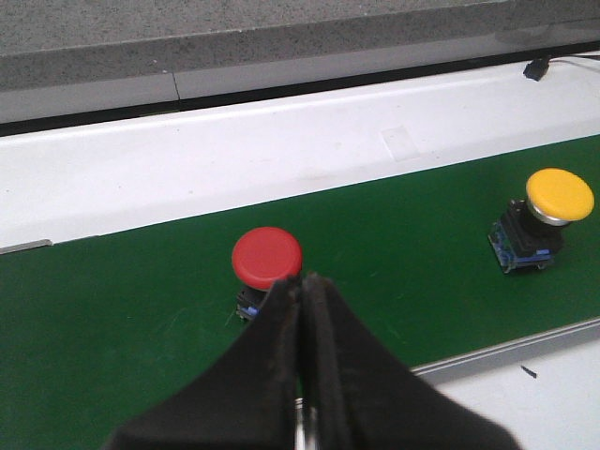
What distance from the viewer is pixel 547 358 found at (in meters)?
0.360

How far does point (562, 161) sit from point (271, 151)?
26.5cm

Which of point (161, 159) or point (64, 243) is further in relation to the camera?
point (161, 159)

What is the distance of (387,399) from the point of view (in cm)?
6.7

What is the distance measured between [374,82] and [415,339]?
342 millimetres

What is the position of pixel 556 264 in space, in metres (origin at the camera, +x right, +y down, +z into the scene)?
(0.180, 0.043, 0.327)

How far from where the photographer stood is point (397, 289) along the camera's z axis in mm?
316

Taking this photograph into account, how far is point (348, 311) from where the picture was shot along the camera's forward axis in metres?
0.098

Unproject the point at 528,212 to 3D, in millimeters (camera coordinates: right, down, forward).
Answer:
(145, 5, 296)

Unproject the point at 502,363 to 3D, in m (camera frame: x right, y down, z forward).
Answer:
(0.156, 0.123, 0.357)

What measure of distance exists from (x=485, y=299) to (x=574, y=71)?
1.302 feet

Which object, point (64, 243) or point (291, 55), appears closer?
point (64, 243)

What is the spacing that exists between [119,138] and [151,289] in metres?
0.229

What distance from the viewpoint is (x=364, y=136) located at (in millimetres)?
493

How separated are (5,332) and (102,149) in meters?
0.226

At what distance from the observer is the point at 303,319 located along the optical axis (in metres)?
0.108

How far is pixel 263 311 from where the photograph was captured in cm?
9.8

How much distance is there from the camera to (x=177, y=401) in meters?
0.064

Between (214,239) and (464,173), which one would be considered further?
(464,173)

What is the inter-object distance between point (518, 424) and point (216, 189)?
1.037ft

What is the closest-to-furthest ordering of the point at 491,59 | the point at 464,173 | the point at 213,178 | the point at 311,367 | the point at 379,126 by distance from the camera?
the point at 311,367, the point at 464,173, the point at 213,178, the point at 379,126, the point at 491,59

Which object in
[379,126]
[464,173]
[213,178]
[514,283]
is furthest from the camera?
[379,126]

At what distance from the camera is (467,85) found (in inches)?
21.40
